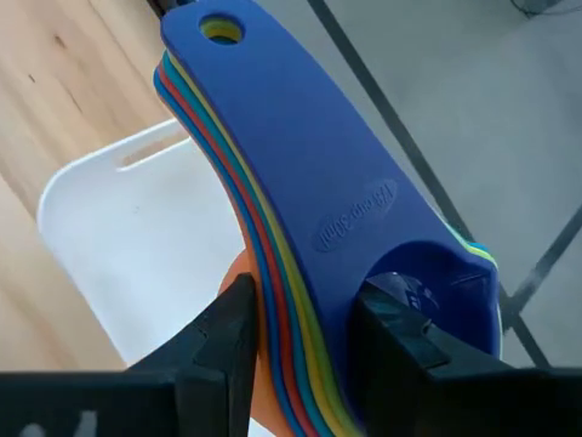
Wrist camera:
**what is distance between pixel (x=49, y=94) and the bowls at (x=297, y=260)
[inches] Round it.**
~8 in

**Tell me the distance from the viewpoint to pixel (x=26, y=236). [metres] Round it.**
~0.20 m

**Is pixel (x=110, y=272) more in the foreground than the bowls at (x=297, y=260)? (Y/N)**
N

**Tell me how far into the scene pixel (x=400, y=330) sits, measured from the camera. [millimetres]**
~75 mm

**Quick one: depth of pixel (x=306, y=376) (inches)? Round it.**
~4 in

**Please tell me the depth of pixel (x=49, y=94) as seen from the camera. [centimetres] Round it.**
~22 cm

